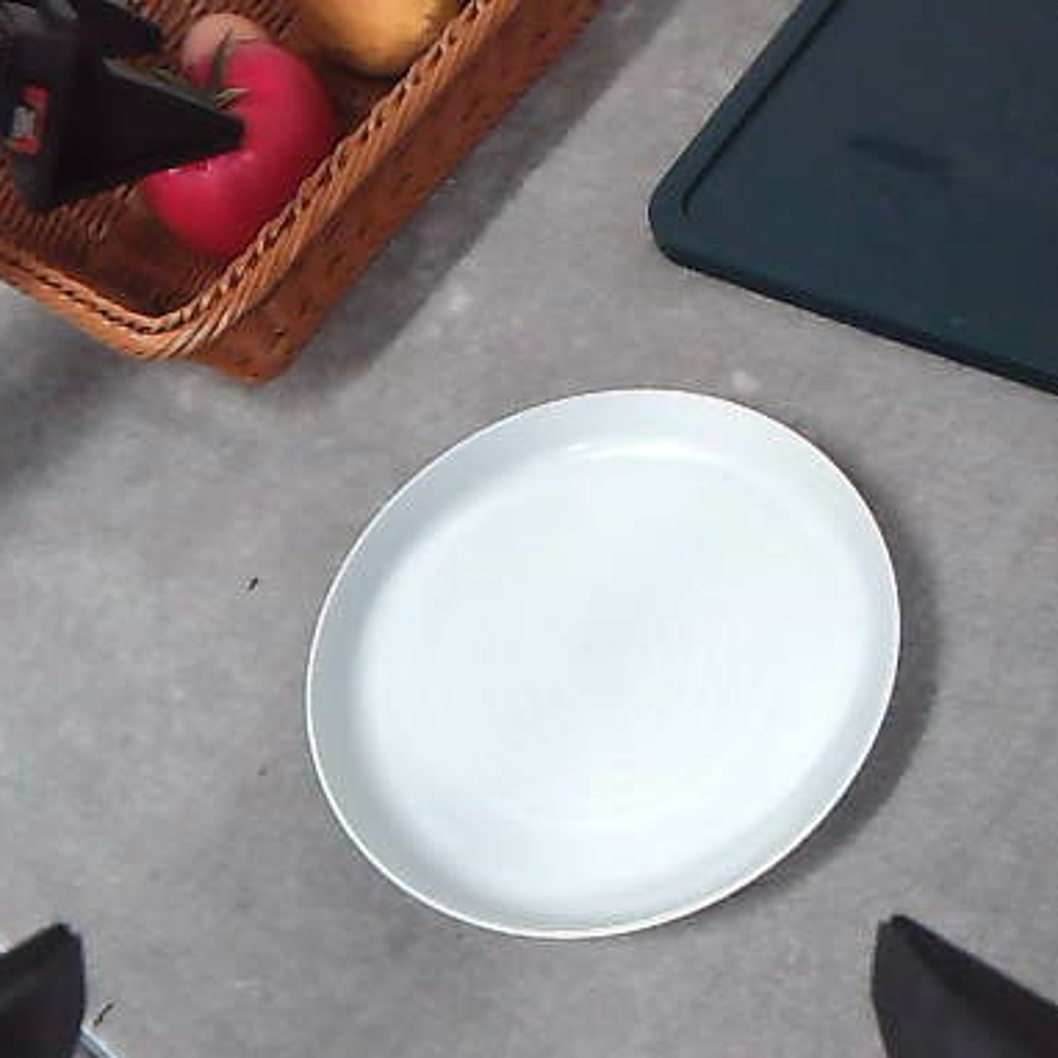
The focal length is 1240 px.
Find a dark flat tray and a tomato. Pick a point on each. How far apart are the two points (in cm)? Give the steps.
Dark flat tray: pixel (1039, 195), depth ≈ 41.1 cm
Tomato: pixel (253, 126), depth ≈ 46.2 cm
Difference across the image ≈ 27.0 cm
Depth difference = 46.2 − 41.1 = 5.1 cm
Straight-line distance = √(difference across the image² + depth difference²) = √(27.0² + 5.1²) = 27.5 cm
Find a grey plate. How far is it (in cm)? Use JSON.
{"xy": [599, 652], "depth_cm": 39.3}
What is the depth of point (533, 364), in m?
0.460
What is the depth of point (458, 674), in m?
0.407
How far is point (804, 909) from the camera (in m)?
0.341
